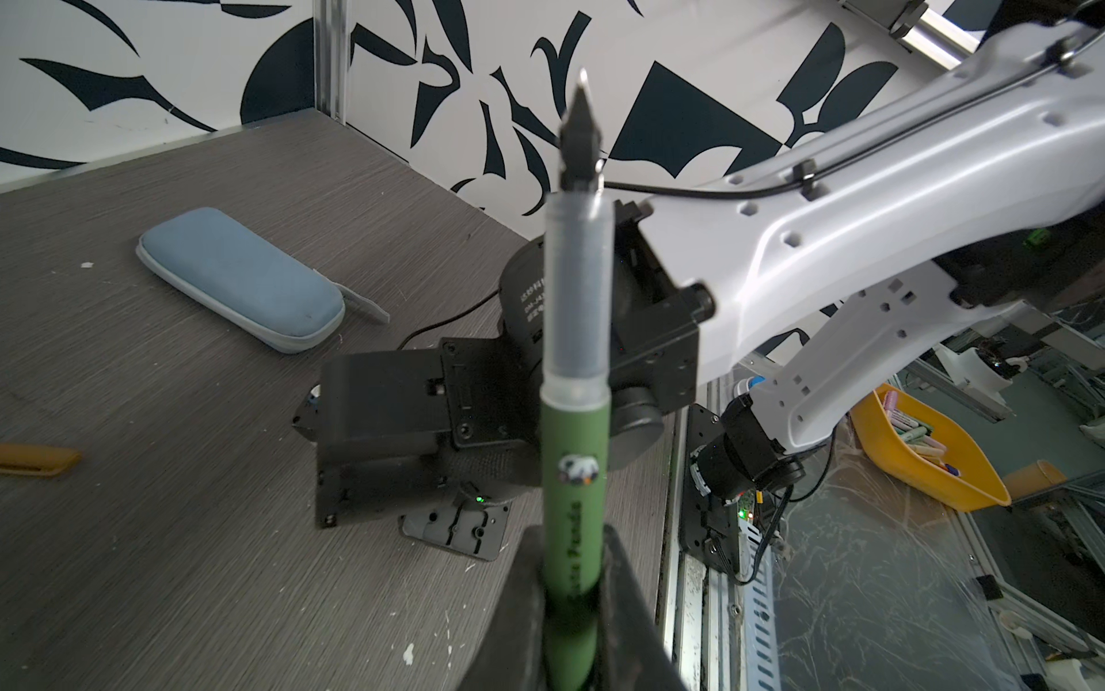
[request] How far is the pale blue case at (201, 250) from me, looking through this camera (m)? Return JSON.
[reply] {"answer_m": 0.354}
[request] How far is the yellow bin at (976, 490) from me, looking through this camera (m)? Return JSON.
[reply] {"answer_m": 0.616}
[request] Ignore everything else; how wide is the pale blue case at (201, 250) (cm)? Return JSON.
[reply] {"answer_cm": 7.9}
